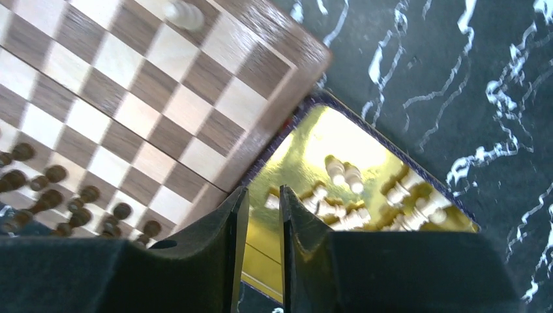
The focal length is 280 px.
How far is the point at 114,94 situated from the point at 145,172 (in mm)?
69

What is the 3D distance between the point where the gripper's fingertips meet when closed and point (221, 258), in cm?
6.7

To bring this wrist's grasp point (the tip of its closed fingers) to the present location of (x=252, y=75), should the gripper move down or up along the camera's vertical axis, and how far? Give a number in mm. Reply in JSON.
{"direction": "up", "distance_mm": 80}

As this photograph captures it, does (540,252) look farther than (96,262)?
Yes

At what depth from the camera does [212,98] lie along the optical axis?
0.219 m

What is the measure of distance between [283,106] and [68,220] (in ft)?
0.777

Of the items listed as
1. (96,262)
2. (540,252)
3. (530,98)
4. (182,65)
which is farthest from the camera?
(540,252)

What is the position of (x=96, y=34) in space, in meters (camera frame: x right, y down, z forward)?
(-0.132, -0.091, 0.204)

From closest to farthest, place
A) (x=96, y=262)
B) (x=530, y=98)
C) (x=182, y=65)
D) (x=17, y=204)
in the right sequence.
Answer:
(x=96, y=262) < (x=182, y=65) < (x=530, y=98) < (x=17, y=204)

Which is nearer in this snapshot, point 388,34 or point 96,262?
point 96,262

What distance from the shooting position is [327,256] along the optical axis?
4.0cm

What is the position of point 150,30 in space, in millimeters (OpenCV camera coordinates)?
(-91, -93, 202)

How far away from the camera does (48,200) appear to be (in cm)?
25.0

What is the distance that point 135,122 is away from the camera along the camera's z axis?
0.749 ft

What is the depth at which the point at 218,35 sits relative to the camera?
0.661 feet

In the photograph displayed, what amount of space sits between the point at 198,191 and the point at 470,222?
0.230 metres

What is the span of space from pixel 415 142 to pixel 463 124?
42mm

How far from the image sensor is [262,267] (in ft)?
0.929

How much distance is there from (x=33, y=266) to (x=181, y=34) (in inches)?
7.98

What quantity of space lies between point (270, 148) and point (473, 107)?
0.176 m

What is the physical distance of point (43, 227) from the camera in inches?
12.05

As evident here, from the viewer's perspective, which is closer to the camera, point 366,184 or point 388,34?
point 388,34

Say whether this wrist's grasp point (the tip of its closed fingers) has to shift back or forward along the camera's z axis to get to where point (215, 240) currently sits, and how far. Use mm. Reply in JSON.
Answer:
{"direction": "back", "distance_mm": 71}

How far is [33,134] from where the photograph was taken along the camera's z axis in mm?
236

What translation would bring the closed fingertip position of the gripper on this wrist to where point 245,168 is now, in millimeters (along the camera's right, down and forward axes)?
(-19, -10, 90)

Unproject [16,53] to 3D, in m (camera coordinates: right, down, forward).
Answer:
(-0.196, -0.080, 0.211)

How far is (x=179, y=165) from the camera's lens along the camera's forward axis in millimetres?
241
